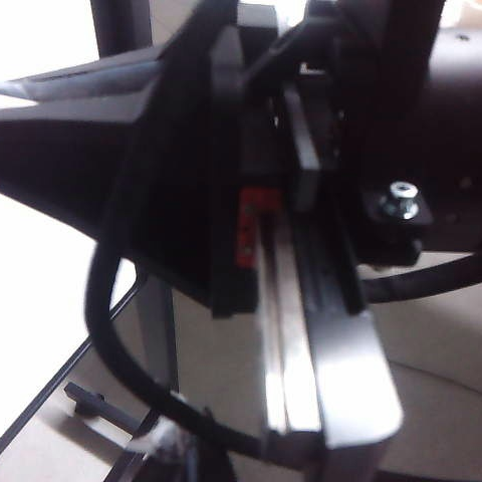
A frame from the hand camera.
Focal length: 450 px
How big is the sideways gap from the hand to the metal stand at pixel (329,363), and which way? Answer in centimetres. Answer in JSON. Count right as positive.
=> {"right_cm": 2.2}
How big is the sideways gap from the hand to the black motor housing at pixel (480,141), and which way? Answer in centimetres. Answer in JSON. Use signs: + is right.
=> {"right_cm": 5.8}
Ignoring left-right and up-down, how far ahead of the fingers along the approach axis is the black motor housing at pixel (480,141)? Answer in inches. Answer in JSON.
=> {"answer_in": 1.1}
